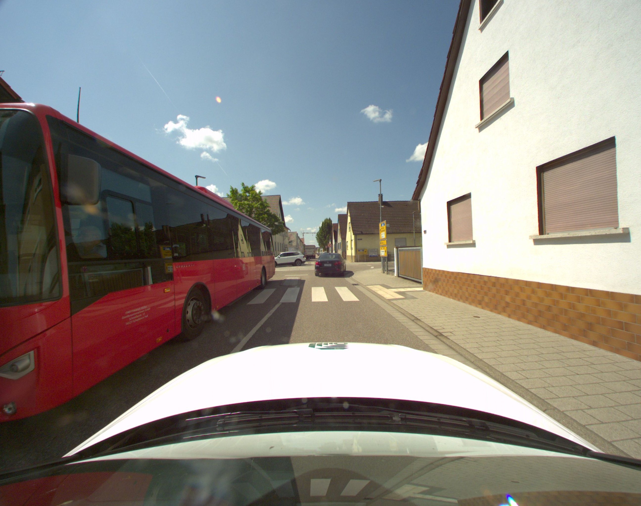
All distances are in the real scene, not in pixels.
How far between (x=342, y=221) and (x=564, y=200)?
45.5 meters

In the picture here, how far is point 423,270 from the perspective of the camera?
1009 centimetres

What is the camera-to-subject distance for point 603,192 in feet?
11.0

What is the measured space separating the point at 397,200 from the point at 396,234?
672 centimetres

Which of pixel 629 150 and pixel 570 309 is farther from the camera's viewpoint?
pixel 570 309

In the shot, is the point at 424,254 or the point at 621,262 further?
the point at 424,254

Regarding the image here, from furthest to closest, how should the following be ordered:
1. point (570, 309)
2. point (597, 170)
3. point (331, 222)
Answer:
1. point (331, 222)
2. point (570, 309)
3. point (597, 170)

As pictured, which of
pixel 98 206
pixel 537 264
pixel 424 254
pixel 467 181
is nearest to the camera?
pixel 98 206

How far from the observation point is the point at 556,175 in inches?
156

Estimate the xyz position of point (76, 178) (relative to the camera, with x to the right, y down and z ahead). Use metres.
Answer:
(-2.36, -0.68, 2.28)

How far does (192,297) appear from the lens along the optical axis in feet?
14.7

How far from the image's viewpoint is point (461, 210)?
21.5ft

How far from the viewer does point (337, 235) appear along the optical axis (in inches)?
2094

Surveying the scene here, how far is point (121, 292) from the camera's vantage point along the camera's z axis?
274cm

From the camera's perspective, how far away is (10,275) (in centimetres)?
203

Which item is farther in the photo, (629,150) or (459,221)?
(459,221)

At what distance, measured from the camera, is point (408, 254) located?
1190 centimetres

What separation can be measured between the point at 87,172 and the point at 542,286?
6.49 meters

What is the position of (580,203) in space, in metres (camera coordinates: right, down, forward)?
(3.88, -0.73, 3.64)

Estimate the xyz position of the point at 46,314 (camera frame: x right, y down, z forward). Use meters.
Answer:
(-2.34, 0.52, 2.01)

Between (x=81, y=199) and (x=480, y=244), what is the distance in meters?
6.95

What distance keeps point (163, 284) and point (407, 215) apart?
35184mm

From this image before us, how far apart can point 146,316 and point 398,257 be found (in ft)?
39.6
